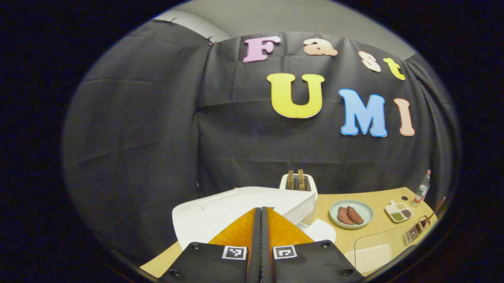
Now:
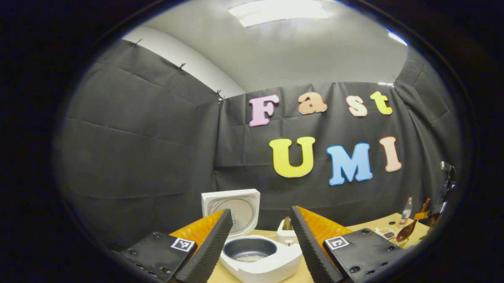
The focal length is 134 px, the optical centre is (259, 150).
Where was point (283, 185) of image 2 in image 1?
[282, 128]
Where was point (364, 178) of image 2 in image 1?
[378, 134]
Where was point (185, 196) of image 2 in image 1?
[158, 147]
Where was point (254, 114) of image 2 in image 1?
[249, 51]
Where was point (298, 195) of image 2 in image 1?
[301, 143]
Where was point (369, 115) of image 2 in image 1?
[383, 73]
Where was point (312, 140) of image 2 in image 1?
[320, 78]
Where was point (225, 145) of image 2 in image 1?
[211, 84]
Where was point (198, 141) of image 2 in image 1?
[179, 80]
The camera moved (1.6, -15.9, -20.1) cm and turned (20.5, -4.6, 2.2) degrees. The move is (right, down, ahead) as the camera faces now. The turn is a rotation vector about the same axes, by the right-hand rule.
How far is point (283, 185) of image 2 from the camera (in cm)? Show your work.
Match in image 1: (282, 128)
Lens distortion: too large to triangulate
Depth by eye ~ 92.3 cm
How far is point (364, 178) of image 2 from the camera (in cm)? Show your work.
Match in image 1: (378, 134)
Lens distortion: too large to triangulate
Depth by eye ~ 69.4 cm
